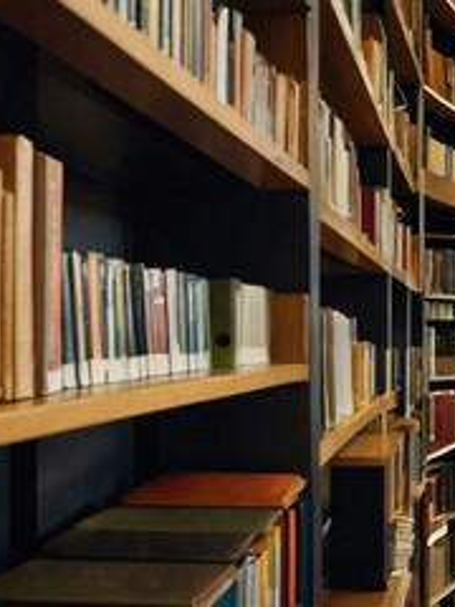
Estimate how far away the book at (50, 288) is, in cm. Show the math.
Endpoints: (50, 156), (48, 394)
Physical size: about 23.0 cm
Apparent size = sqrt((50 - 48)^2 + (394 - 156)^2) = 238 px
Focal length: about 1140 px
Depth = focal length * physical size / apparent size = 1140 * 23.0 / 238 = 110.2 cm
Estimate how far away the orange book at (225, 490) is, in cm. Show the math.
Endpoints: (131, 490), (302, 492)
Physical size: about 26.5 cm
Apparent size = sqrt((302 - 131)^2 + (492 - 490)^2) = 171 px
Depth = focal length * physical size / apparent size = 1140 * 26.5 / 171 = 176.7 cm
